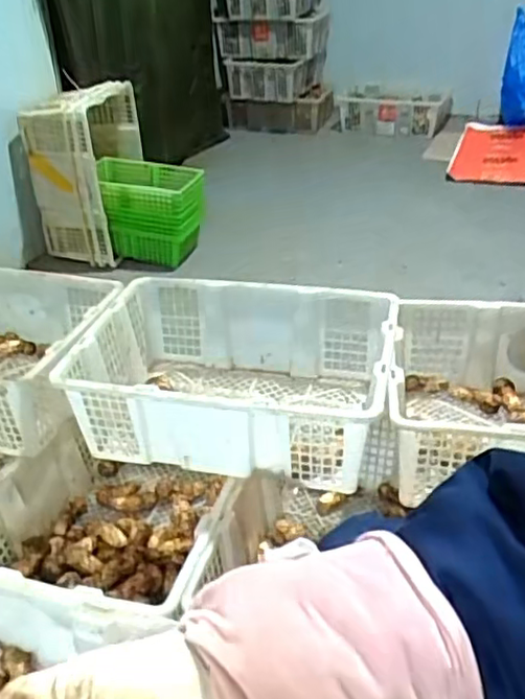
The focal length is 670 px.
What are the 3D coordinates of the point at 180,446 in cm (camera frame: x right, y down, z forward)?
(-12.3, 14.6, 99.0)

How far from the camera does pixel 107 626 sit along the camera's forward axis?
0.54 meters

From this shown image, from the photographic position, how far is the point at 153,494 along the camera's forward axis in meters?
1.19

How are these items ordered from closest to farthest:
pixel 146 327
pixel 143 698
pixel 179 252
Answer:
pixel 143 698
pixel 146 327
pixel 179 252

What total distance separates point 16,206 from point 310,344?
1.39m

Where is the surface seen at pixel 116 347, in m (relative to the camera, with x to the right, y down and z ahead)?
(-0.260, -0.004, 1.179)

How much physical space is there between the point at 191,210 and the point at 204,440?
4.105 ft

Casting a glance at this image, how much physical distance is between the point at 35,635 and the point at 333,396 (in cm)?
70.2

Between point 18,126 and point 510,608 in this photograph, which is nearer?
point 510,608

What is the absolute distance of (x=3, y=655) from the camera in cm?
59.5

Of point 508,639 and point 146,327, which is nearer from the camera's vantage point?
point 508,639

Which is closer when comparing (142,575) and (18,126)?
(142,575)

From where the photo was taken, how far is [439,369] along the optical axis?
120.2 cm

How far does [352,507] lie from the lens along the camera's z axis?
1187 millimetres

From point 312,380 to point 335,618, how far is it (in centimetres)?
90.2

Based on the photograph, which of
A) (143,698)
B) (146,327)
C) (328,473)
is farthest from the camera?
(146,327)

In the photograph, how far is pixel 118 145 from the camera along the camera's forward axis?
2.33 m

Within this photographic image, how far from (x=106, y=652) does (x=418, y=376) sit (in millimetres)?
951

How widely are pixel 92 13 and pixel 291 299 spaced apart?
138.4cm

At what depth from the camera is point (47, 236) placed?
2.21 m

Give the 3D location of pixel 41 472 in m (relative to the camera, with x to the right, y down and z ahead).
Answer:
(-0.383, 0.213, 1.131)

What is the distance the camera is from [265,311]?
120.2 centimetres

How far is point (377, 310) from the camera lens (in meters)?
1.17
